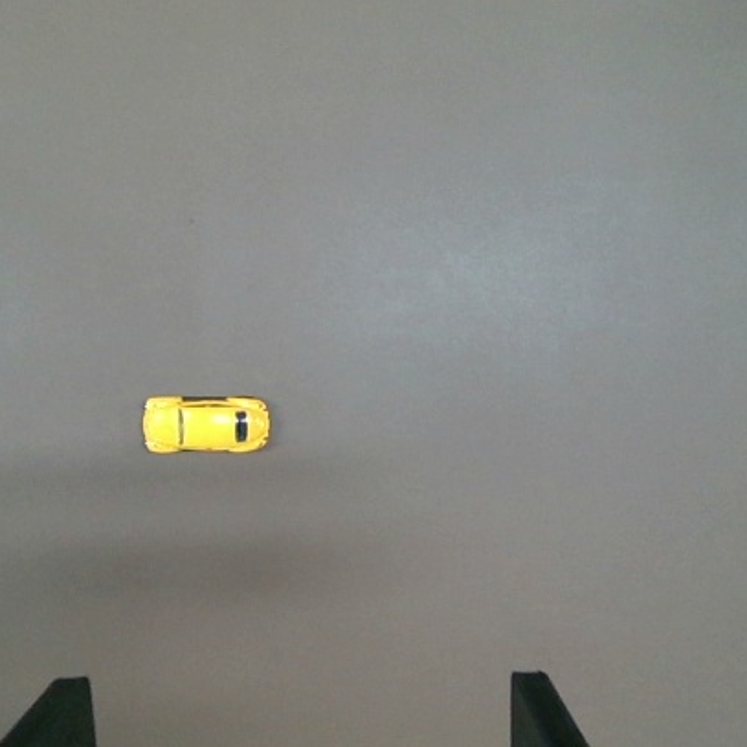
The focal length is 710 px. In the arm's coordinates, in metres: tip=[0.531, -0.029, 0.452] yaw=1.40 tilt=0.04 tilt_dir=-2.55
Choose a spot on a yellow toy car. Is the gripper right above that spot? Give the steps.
Yellow toy car: at (206, 426)
Going straight down, the gripper lands at: (348, 451)
Offset right in the picture: about -0.114 m
Offset up in the picture: about 0.025 m
Picture right, in the arm's axes = (cos(yaw), sin(yaw)) = (cos(1.40), sin(1.40)) = (0.170, 0.985)
Picture up, in the arm's axes = (-sin(yaw), cos(yaw)) = (-0.985, 0.170)
Move = offset right * picture right + offset up * picture up = -0.114 * (0.170, 0.985) + 0.025 * (-0.985, 0.170) = (-0.044, -0.108) m
Target = tip + move = (0.531, -0.029) + (-0.044, -0.108) = (0.487, -0.137) m
Length of the move = sqrt((-0.044)^2 + (-0.108)^2) = 0.117 m
Lined up (within 0.02 m)? 0.117 >= 0.02, so no
